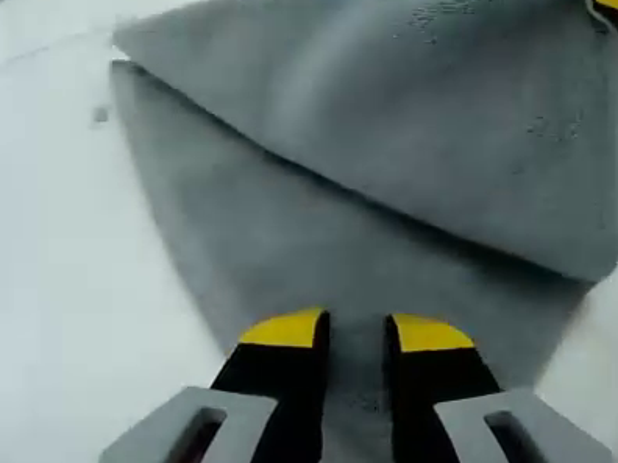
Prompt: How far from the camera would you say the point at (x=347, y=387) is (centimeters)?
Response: 11.3 centimeters

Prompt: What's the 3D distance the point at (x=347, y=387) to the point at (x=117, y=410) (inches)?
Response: 3.5 inches

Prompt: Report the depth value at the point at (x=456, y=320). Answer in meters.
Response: 0.127 meters

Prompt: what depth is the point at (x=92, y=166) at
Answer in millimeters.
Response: 166 millimeters

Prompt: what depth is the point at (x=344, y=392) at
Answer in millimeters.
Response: 112 millimeters

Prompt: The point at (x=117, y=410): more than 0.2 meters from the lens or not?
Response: Nope

